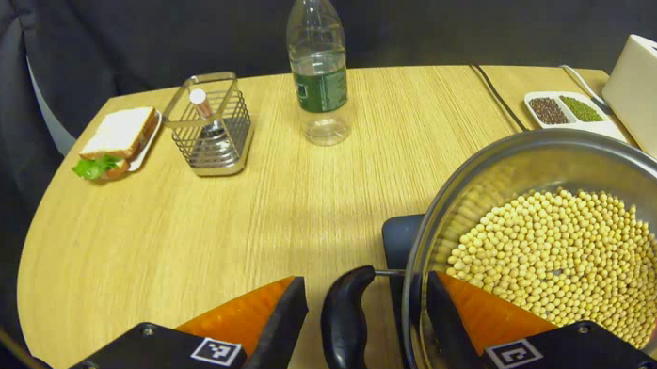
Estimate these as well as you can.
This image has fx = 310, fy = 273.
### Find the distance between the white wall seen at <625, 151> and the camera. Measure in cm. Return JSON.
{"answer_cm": null}

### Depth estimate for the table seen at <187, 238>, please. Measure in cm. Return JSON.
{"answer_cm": 28.5}

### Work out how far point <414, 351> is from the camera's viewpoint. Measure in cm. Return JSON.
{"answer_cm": 11.4}

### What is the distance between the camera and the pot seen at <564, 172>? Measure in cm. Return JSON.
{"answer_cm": 19.6}

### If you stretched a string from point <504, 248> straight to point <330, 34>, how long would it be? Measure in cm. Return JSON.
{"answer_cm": 25.1}

